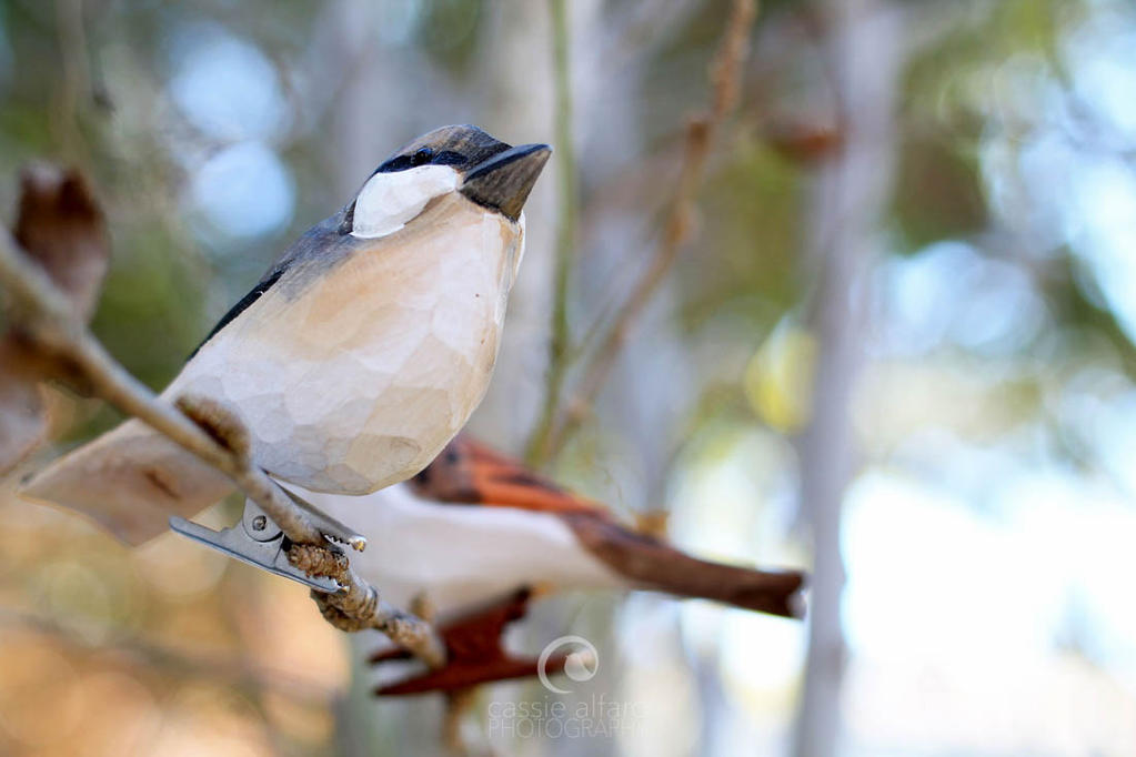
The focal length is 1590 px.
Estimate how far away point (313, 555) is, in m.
0.304
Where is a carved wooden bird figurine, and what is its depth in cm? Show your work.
Position in the image: (342, 344)
Edges: (114, 531), (546, 158)
Span in pixels = √((546 - 114)² + (531 - 158)²) = 571 px
Physical span ≈ 11.0 cm
Depth = focal length · physical span / span in pixels = 1590 · 11.0 / 571 = 30.6 cm
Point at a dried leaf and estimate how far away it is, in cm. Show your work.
Position in the image: (63, 233)
Edges: (38, 164), (93, 310)
Span in pixels = √((93 - 38)² + (310 - 164)²) = 156 px
Physical span ≈ 2.6 cm
Depth = focal length · physical span / span in pixels = 1590 · 2.6 / 156 = 26.5 cm
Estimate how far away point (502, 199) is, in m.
0.311
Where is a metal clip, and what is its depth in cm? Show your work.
Position in the image: (253, 545)
Edges: (171, 517), (342, 588)
Span in pixels = √((342 - 171)² + (588 - 517)²) = 185 px
Physical span ≈ 3.6 cm
Depth = focal length · physical span / span in pixels = 1590 · 3.6 / 185 = 30.9 cm
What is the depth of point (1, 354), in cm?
24.5
